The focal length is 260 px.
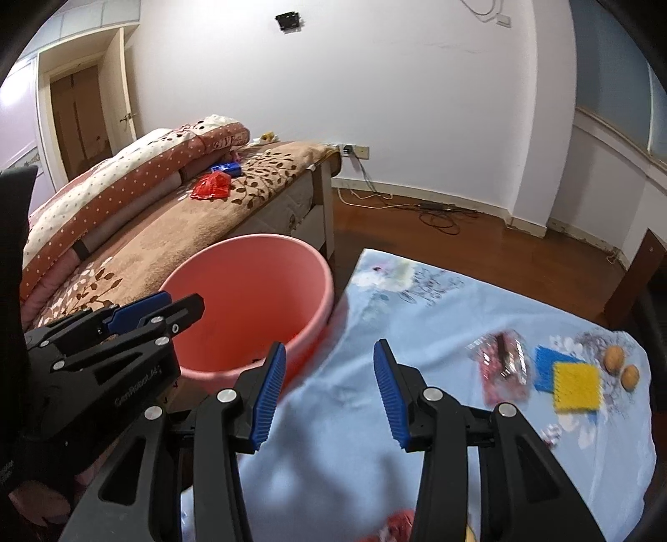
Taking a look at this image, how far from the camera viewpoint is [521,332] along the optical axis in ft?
0.805

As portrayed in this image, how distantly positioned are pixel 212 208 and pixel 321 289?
358 millimetres

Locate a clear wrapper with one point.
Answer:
(505,367)

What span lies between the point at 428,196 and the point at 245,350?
152.7cm

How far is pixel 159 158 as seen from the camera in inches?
18.80

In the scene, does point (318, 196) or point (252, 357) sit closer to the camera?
point (252, 357)

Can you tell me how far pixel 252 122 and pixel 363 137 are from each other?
874 mm

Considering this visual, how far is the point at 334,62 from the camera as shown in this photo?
1153 millimetres

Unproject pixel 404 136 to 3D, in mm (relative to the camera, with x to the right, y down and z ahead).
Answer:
(455, -907, 1365)

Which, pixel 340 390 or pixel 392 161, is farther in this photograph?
pixel 392 161

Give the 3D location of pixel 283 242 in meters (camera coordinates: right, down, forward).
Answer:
(-0.065, -0.055, 0.343)

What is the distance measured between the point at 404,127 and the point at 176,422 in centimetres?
168.7

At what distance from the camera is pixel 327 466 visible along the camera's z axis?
0.561 feet

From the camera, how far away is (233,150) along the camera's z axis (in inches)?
29.65

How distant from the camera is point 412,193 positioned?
1.578 meters

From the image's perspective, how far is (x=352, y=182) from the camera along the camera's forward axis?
1.681 m

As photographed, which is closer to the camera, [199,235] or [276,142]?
[199,235]

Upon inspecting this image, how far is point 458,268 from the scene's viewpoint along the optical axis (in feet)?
3.631
